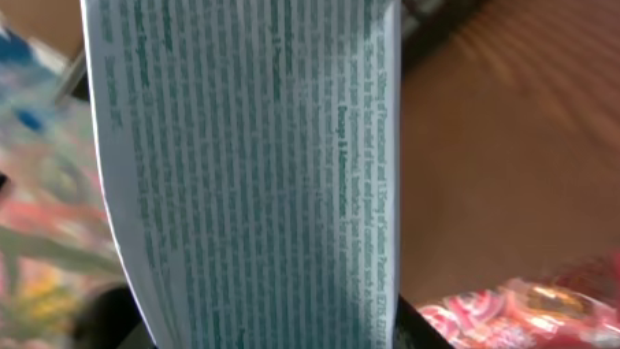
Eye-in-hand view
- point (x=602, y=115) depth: 12.9 inches
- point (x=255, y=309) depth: 3.1 inches
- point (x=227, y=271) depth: 3.0 inches
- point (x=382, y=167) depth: 2.9 inches
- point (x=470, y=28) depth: 18.4 inches
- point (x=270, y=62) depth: 2.7 inches
